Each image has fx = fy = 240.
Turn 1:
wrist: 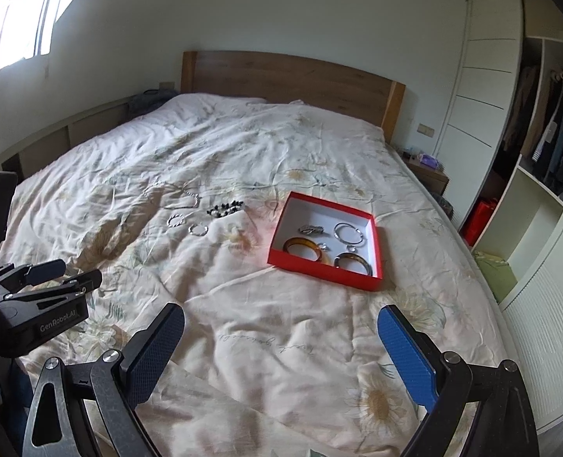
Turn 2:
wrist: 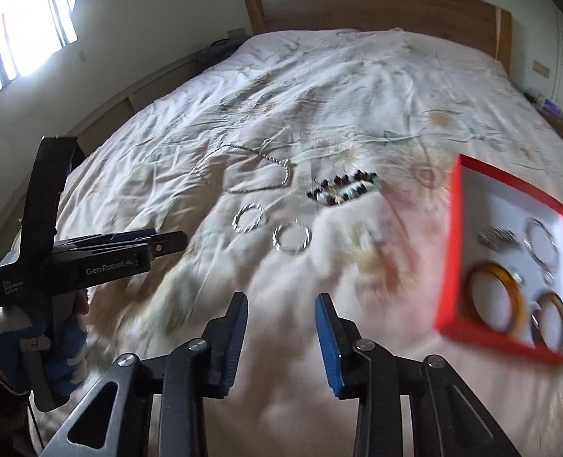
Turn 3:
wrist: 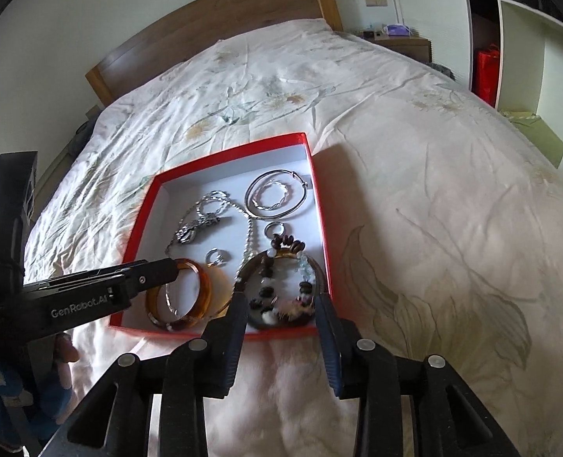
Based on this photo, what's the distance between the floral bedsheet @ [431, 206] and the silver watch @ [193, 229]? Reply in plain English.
243 millimeters or so.
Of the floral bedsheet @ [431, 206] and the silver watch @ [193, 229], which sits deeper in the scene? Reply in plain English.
The silver watch is deeper.
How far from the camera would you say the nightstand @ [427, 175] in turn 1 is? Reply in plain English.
Depth: 1620 millimeters.
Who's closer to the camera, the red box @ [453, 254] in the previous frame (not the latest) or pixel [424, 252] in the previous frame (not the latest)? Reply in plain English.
The red box @ [453, 254] in the previous frame (not the latest) is nearer the lens.
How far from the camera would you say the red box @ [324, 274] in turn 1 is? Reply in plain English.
Roughly 404 millimeters from the viewpoint.
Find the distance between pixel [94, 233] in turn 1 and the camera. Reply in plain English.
Estimated at 369 millimeters.
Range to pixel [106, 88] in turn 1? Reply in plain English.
1286 millimeters or so.
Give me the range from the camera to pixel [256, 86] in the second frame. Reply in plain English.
It's 591 millimeters away.
